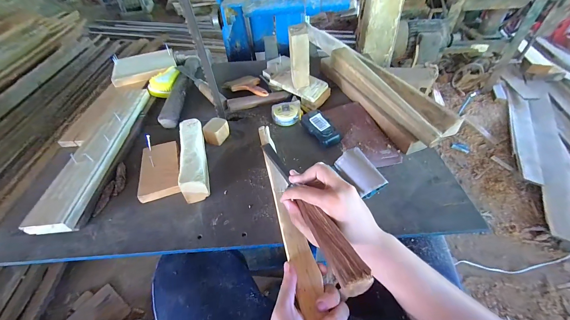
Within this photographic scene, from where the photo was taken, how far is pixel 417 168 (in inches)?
18.05

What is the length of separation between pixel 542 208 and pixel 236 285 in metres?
1.65

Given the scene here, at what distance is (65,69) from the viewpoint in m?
1.39

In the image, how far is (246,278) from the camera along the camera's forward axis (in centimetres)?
48.2

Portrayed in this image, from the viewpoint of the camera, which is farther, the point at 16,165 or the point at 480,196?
the point at 480,196

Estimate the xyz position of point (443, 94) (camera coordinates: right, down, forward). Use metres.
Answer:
(1.273, -0.528, 1.939)

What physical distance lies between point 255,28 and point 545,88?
2312 mm

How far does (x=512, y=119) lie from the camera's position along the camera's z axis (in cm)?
170.0

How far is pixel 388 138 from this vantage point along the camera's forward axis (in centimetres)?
51.2

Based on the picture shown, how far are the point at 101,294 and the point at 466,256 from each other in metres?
1.65

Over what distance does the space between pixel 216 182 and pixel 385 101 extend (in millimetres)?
381

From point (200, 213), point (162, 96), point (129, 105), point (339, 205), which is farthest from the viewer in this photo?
point (162, 96)

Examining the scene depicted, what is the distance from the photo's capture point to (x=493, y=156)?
59.95 inches

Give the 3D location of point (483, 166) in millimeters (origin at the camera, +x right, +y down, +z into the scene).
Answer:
(1211, 40, 1475)

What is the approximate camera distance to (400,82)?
594 millimetres

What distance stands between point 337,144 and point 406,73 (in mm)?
929

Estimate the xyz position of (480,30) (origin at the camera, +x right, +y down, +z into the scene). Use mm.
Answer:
(1402, -926, 1732)

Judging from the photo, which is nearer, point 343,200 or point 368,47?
point 343,200

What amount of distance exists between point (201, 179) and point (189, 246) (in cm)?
10.5

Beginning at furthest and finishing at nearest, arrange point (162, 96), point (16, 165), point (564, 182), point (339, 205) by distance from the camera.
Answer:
point (564, 182)
point (16, 165)
point (162, 96)
point (339, 205)

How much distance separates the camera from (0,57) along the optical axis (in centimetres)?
108.3

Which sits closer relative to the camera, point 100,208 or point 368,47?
point 100,208

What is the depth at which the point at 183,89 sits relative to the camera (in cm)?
62.9
